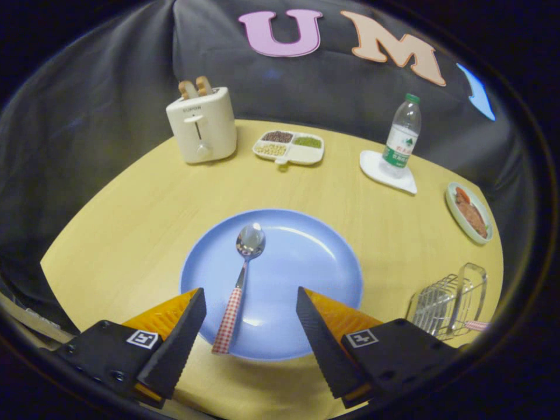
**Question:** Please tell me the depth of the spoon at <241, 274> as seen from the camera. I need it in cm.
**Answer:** I'd estimate 20.4 cm.

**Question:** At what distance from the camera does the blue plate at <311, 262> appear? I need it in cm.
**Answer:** Close to 22.6 cm.

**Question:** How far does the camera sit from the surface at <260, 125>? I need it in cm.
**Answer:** Depth: 55.2 cm.

